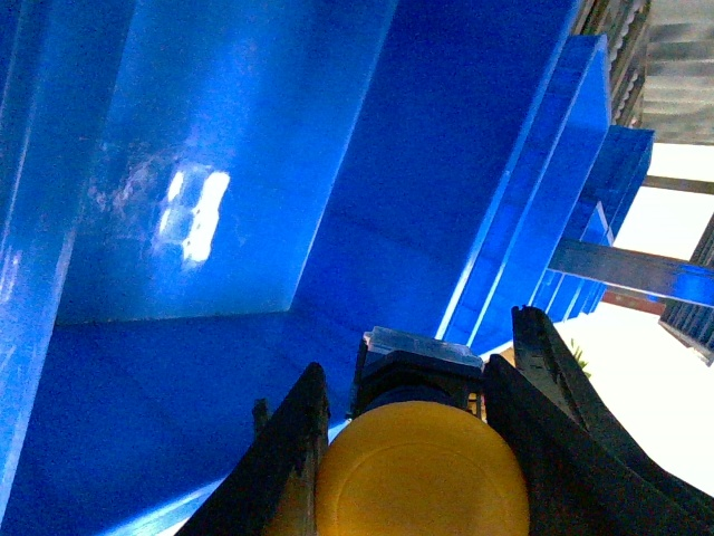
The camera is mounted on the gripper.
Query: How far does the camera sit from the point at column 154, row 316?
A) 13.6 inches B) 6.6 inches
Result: A
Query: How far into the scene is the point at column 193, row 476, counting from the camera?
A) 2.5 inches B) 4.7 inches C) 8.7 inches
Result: C
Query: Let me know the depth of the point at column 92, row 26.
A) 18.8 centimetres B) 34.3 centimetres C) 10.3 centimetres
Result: C
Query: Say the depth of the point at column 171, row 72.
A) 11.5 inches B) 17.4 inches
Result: A
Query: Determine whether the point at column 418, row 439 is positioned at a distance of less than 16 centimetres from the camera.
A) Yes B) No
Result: A
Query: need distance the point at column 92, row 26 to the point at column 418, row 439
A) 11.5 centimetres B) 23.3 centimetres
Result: A
